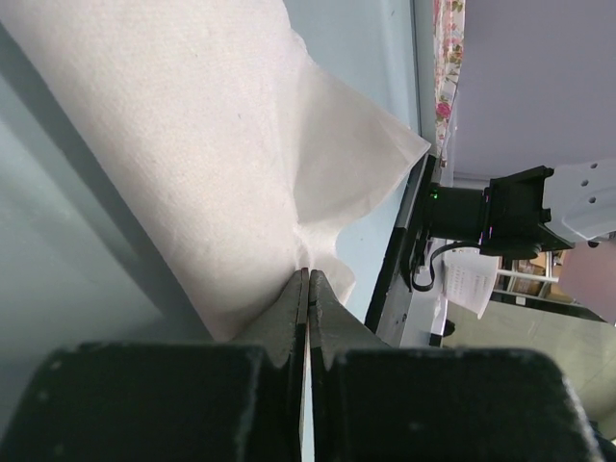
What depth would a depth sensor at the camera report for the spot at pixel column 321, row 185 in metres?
0.150 m
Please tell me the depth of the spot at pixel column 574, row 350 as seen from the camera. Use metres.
4.016 m
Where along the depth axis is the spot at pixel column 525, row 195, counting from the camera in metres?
0.381 m
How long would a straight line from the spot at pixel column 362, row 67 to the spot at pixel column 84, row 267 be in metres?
0.184 m
